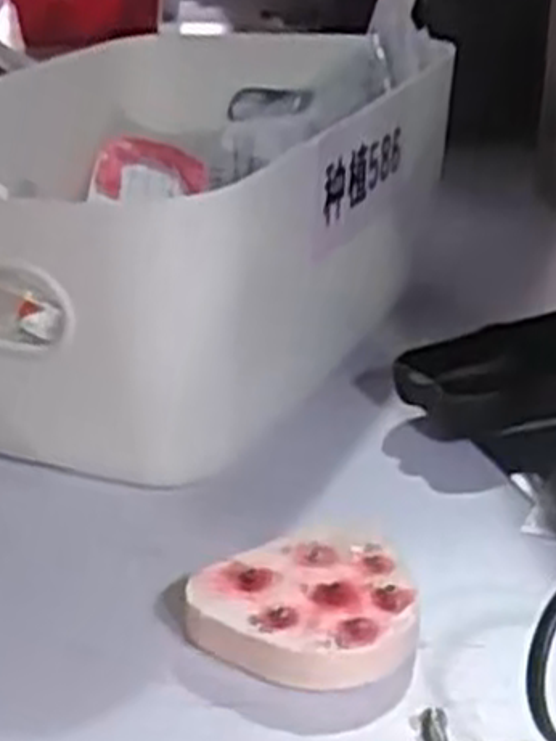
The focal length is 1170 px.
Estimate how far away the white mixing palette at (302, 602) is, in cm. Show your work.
Endpoints: (183, 609), (419, 609)
Real size ≈ 7.3 cm
Apparent size = 419 − 183 = 236 px
Depth = focal length × real size ÷ apparent size = 1170 × 7.3 ÷ 236 = 36.2 cm
